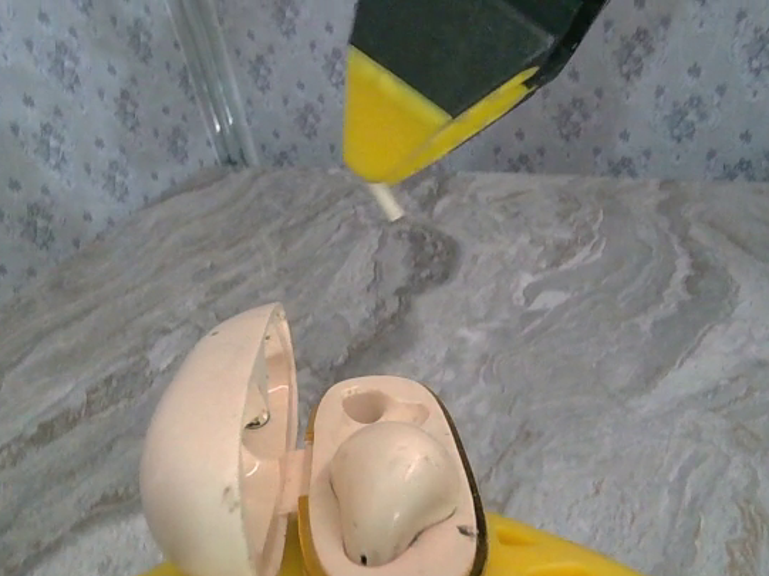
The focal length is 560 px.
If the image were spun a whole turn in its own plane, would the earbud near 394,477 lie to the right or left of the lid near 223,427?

Right

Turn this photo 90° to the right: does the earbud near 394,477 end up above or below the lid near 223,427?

Below

